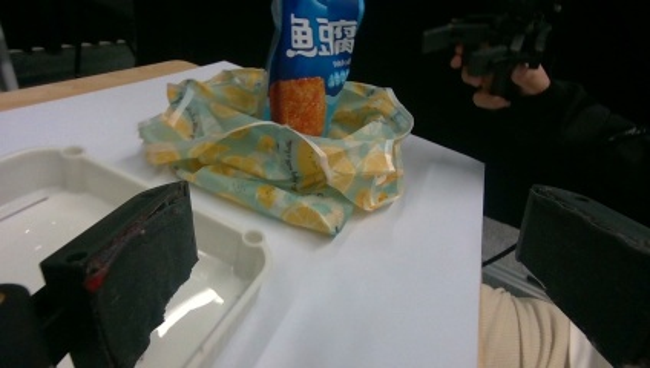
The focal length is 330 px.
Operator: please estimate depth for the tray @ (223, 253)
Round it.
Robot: 25cm from the camera.
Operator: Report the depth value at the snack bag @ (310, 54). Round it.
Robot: 33cm from the camera.
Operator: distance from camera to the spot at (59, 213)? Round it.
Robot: Maybe 25cm.
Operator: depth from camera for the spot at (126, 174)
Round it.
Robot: 25cm.
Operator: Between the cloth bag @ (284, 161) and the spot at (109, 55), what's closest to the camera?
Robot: The cloth bag @ (284, 161) is closer to the camera.
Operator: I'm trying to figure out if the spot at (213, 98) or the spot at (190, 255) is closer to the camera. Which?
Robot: The spot at (190, 255), by the look of it.
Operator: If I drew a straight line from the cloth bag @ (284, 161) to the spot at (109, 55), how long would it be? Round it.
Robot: It's about 236cm.
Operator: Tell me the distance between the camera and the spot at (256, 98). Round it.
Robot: Around 45cm.
